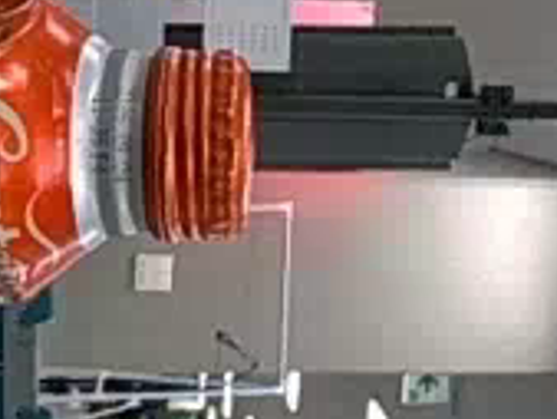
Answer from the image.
[request] Checking: how far is point (x=486, y=258) from my camera right now?
[reply] The range from the camera to point (x=486, y=258) is 2.59 m.
[request] Is point (x=304, y=163) more in the foreground than point (x=472, y=288)? Reply YES or NO.
[reply] YES.
[request] Give the depth of point (x=542, y=308) relative to the camera.
[reply] Point (x=542, y=308) sits 2.67 m from the camera.
[request] Checking: how far is point (x=354, y=222) from my camera right now?
[reply] The estimated depth of point (x=354, y=222) from the camera is 2.49 m.
[request] Say how far point (x=380, y=202) is from point (x=472, y=288).
[reply] Point (x=380, y=202) and point (x=472, y=288) sit about 0.45 m from each other.
[request] Determine the distance from point (x=354, y=222) to point (x=304, y=163).
[reply] The real-world distance between point (x=354, y=222) and point (x=304, y=163) is approximately 0.80 m.
[request] Measure the straight-line distance from point (x=486, y=258) to point (x=542, y=308).
[reply] Going straight from point (x=486, y=258) to point (x=542, y=308) covers 0.28 m.
[request] Point (x=380, y=202) — depth?
[reply] The range from the camera to point (x=380, y=202) is 2.49 m.
